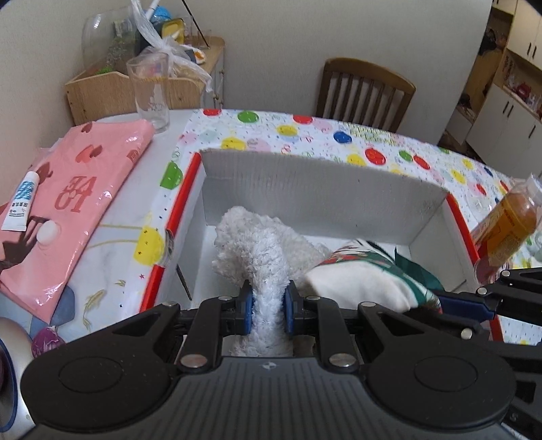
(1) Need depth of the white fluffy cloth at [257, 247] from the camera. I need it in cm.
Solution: 13.4
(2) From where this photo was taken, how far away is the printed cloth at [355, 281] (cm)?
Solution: 13.2
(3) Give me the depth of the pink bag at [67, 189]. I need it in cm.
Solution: 29.0
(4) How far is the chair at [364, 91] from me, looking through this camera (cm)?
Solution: 101.0
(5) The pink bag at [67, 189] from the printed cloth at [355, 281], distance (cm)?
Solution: 39.3
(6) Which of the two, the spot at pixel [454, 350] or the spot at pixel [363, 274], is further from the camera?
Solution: spot at pixel [363, 274]
